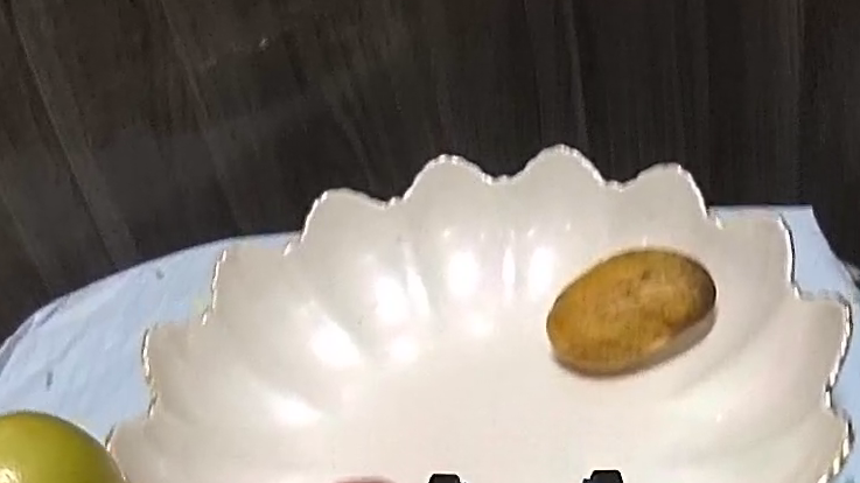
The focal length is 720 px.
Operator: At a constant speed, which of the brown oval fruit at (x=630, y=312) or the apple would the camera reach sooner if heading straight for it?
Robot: The apple
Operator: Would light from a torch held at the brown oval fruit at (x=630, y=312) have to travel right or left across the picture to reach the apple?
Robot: Left
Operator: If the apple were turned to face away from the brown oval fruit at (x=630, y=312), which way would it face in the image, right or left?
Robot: Left
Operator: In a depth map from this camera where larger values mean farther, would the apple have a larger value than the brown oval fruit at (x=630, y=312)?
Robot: No
